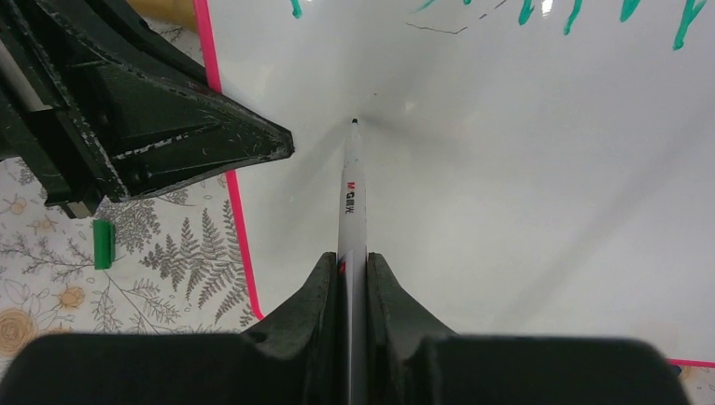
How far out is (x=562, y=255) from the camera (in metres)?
0.24

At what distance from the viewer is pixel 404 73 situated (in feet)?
0.59

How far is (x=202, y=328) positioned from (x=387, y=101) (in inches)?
9.84

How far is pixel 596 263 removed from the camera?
0.25 metres

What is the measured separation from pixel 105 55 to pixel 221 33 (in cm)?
4.5

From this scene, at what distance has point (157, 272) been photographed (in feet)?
1.10

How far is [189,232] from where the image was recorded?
0.34 m

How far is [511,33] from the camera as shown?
16.5 cm

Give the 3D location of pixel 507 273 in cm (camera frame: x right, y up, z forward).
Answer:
(9.6, -4.6, 25.8)

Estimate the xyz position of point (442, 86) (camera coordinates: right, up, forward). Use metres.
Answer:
(0.038, 0.052, 0.182)

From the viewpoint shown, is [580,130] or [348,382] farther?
[580,130]

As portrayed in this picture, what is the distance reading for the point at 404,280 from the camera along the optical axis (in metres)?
0.27

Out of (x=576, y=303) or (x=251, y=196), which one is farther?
(x=576, y=303)

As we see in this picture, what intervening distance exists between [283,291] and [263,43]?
16.3 cm

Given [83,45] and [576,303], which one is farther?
[576,303]

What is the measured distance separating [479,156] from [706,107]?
0.10m

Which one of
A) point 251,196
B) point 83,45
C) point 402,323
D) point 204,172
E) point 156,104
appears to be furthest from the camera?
point 251,196

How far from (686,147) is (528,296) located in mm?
127

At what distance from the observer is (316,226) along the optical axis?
0.24m

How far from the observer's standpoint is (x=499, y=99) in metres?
0.18

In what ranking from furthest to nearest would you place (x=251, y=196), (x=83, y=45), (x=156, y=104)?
(x=251, y=196) → (x=156, y=104) → (x=83, y=45)

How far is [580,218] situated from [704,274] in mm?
94

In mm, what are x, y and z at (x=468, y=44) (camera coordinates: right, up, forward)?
(46, 66, 169)
